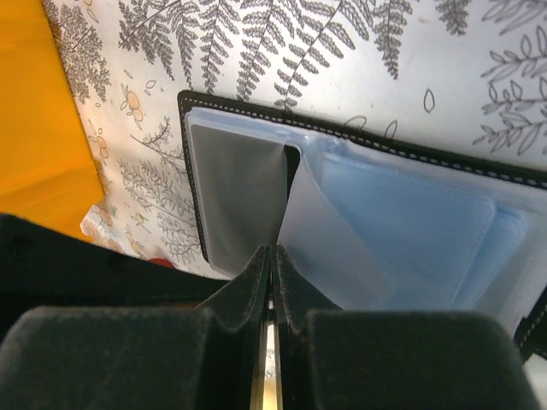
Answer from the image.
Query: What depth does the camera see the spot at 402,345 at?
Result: Approximately 0.032 m.
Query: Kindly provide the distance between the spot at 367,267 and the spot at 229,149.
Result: Approximately 0.073 m.
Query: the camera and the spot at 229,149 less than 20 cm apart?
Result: Yes.
